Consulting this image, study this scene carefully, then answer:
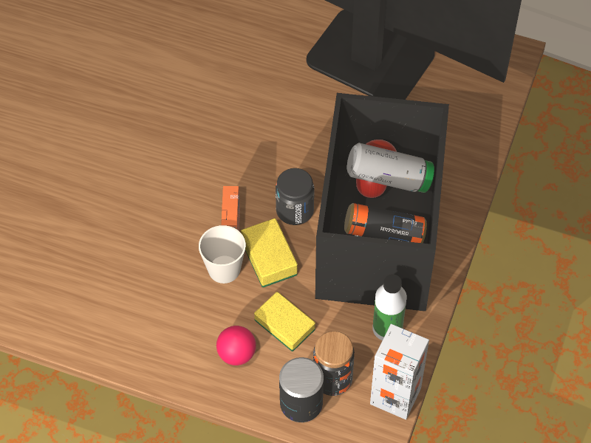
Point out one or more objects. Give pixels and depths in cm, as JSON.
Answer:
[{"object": "sponge", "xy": [269, 252], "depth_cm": 259.1}, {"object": "jar", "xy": [335, 362], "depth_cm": 238.6}]

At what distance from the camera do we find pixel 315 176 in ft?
8.94

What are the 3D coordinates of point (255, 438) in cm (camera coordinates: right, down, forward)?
(-8.8, 47.5, 313.5)

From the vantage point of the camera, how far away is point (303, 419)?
244.6cm

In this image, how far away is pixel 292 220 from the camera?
2.65 m

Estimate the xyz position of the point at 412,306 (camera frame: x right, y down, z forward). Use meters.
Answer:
(0.209, 0.152, 2.566)

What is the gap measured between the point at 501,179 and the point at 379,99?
1.01 m

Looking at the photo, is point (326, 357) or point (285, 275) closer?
point (326, 357)

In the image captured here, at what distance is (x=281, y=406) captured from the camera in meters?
2.45

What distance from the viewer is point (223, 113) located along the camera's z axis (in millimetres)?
2802

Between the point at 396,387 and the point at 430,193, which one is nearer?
the point at 396,387

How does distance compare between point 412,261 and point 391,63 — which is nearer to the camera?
point 412,261

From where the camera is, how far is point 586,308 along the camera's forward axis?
3.30 m

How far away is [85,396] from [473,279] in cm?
92.8

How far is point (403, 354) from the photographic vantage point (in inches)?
91.29

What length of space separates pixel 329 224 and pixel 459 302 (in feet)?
2.49

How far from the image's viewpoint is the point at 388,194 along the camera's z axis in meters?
2.70

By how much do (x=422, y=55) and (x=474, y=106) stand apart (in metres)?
0.15
